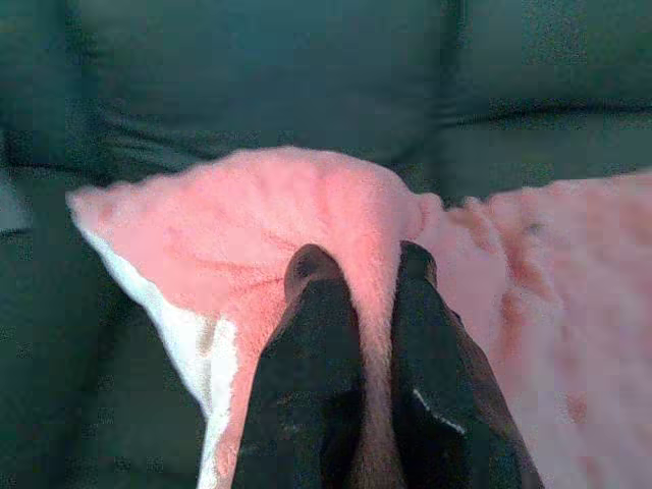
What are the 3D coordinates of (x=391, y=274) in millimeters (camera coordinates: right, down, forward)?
(11, 5, 75)

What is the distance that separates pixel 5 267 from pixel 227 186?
409 millimetres

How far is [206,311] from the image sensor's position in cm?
12.5

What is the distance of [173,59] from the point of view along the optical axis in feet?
1.606

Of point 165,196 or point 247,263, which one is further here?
point 165,196

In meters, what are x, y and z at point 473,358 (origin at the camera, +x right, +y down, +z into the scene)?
(0.022, 0.017, 0.063)

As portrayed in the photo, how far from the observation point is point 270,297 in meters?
0.112

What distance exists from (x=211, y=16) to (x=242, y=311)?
47.2cm

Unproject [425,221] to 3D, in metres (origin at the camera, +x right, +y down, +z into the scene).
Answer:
(0.032, -0.008, 0.137)

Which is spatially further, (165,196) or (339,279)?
(165,196)

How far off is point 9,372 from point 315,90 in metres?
0.449

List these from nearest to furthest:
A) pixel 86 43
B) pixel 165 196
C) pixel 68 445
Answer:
pixel 165 196 → pixel 68 445 → pixel 86 43

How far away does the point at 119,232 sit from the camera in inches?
6.58

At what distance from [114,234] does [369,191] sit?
0.389 ft

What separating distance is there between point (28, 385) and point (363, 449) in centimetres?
42.4

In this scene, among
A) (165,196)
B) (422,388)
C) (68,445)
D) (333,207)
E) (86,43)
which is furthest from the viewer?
(86,43)

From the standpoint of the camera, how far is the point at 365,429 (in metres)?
0.063

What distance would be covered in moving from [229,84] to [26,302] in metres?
0.329

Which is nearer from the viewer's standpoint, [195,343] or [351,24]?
[195,343]

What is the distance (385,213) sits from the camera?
0.095 metres

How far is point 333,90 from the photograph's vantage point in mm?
550

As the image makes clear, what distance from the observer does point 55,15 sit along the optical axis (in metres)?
0.485

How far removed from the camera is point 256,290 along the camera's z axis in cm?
11.7
